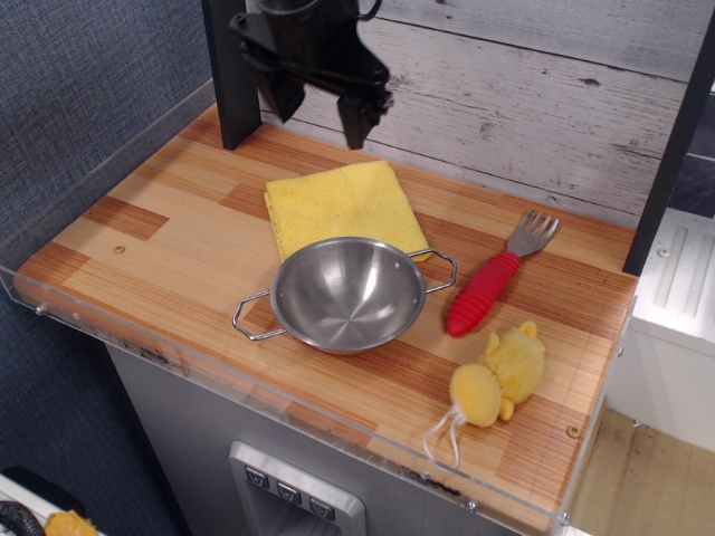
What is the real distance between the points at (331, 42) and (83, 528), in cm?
26.8
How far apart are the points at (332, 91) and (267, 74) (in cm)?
4.3
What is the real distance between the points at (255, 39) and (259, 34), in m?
0.005
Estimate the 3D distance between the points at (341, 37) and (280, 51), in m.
0.03
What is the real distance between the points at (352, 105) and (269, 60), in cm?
6.4
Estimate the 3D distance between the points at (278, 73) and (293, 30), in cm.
6.3
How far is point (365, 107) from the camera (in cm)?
38.6
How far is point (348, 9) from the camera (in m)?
0.38
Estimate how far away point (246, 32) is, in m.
0.39
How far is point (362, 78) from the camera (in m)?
0.36
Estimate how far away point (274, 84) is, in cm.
41.6
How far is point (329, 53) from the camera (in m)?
0.37
